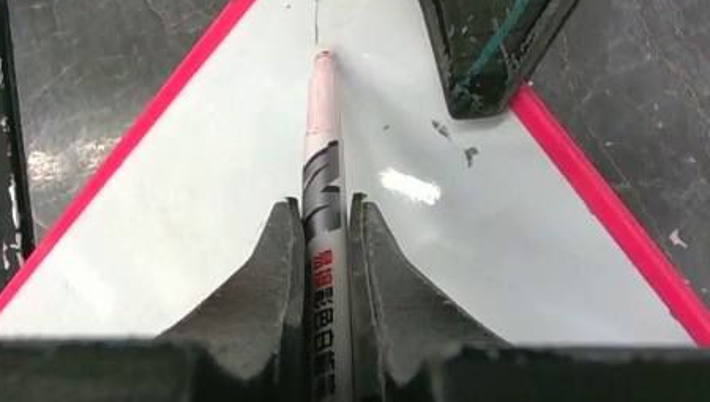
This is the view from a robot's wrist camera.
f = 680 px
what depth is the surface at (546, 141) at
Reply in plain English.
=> The surface at (546, 141) has a depth from the camera of 16.5 cm.
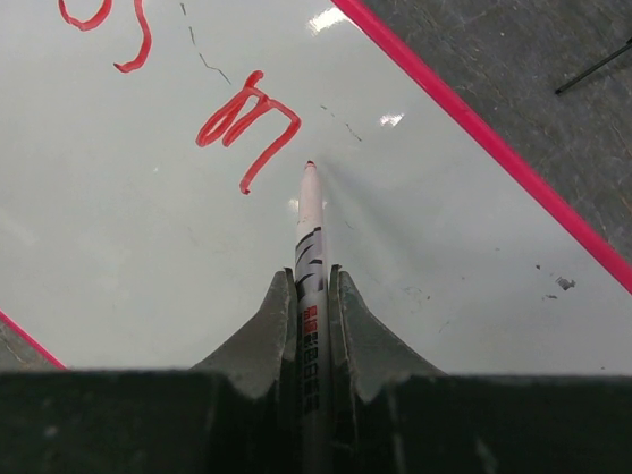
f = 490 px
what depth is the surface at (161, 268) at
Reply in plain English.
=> The surface at (161, 268) has a depth from the camera of 24.8 cm.
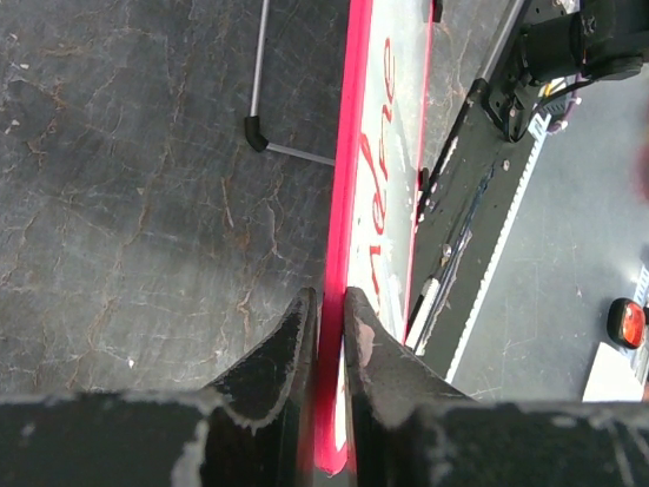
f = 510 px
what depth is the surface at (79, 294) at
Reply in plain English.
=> The surface at (79, 294) has a depth from the camera of 29.8 cm.
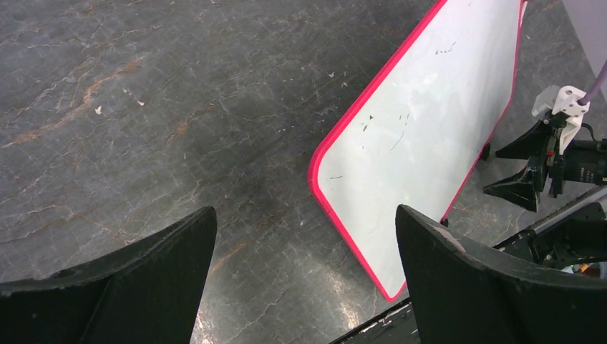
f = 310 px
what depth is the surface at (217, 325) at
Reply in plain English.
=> The surface at (217, 325) has a depth from the camera of 37.3 cm.
